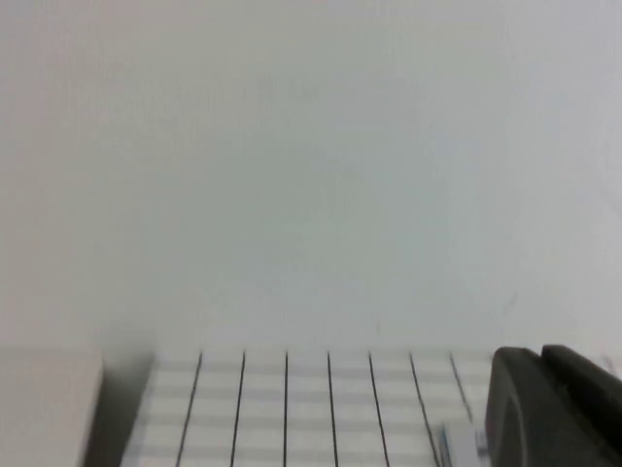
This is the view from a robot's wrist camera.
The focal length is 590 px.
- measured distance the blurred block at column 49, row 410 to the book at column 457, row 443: 0.404 metres
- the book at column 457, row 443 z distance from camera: 0.589 metres
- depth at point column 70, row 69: 0.504 metres
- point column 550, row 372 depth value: 0.098 metres
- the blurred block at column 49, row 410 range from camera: 0.582 metres
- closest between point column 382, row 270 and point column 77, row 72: point column 77, row 72
